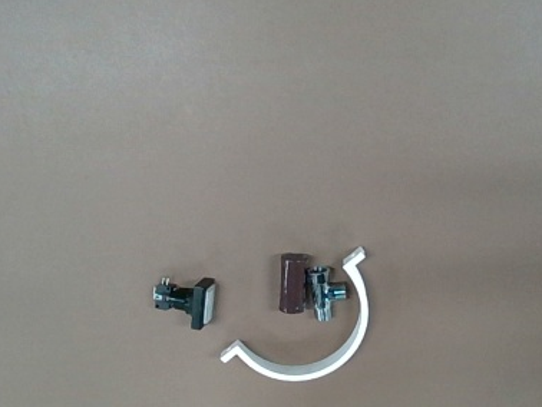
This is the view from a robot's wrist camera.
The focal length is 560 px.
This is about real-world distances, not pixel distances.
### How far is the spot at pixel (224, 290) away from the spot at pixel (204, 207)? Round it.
10 centimeters.

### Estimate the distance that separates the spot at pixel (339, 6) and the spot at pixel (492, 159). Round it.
22 centimeters.

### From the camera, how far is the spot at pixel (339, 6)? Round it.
56 centimeters.

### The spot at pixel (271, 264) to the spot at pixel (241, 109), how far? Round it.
17 centimeters.

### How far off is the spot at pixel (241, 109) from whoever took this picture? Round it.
58 centimeters.

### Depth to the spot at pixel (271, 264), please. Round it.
61 centimeters.

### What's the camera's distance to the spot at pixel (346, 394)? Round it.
63 centimeters.

